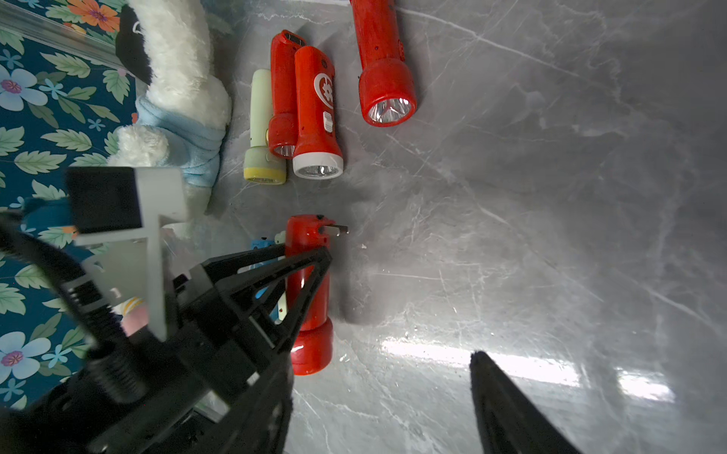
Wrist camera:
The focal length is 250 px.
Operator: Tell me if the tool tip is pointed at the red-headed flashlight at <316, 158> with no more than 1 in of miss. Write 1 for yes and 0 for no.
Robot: 0
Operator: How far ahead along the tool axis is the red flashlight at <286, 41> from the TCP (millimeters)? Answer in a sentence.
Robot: Along the tool axis, the red flashlight at <286, 41> sits beyond the tool tip by 256 mm.
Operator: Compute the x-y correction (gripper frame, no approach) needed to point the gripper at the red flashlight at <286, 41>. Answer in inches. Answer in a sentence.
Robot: The in-plane displacement from the gripper axis to the red flashlight at <286, 41> amounts to 3.8 in left and 5.0 in up.
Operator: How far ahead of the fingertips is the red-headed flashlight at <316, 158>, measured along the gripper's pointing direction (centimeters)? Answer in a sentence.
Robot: Only counting the approach direction, the red-headed flashlight at <316, 158> is forward of the fingertip plane by 16.9 cm.
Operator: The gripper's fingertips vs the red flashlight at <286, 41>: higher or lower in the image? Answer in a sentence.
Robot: The gripper's fingertips are lower in the image.
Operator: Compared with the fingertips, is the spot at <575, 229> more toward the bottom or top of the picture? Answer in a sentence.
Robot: The spot at <575, 229> is closer to the top edge than the fingertips.
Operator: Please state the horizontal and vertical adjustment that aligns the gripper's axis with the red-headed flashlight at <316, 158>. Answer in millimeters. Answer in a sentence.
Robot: The alignment correction needed for the red-headed flashlight at <316, 158> in the gripper frame is 55 mm left and 32 mm up.
